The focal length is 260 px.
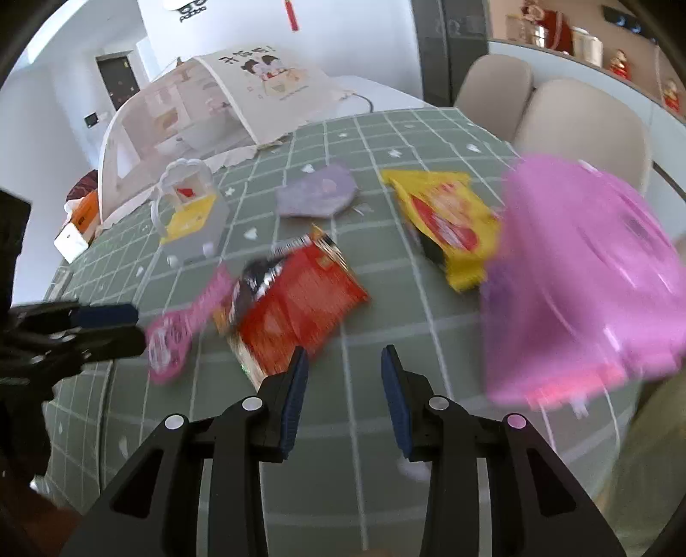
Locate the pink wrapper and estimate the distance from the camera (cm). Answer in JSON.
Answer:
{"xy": [185, 317], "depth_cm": 14.9}

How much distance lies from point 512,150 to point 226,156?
41.4 cm

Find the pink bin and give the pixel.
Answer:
(592,274)

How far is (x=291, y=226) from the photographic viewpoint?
8.56 inches

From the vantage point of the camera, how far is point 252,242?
215 millimetres

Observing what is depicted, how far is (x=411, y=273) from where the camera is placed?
16.5 cm

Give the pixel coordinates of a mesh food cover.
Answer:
[206,103]

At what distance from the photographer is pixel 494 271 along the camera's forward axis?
105 mm

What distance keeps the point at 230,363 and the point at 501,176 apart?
0.289 metres

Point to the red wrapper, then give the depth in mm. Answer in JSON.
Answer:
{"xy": [300, 300], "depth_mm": 140}

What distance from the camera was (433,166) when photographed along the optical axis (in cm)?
24.2

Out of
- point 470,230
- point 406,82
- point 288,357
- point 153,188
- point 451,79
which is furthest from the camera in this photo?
point 406,82

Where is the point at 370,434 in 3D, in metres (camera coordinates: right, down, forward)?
(0.013, 0.070, 0.113)

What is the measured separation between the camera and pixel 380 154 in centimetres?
27.3

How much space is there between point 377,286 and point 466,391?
0.269 feet

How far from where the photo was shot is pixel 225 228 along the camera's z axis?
9.35 inches

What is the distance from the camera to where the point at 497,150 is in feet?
0.833

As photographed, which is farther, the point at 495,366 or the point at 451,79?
the point at 451,79

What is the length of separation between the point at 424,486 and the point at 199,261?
23.9cm

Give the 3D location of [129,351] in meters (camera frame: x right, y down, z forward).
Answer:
(-0.121, 0.036, 0.110)

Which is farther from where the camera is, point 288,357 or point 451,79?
point 451,79
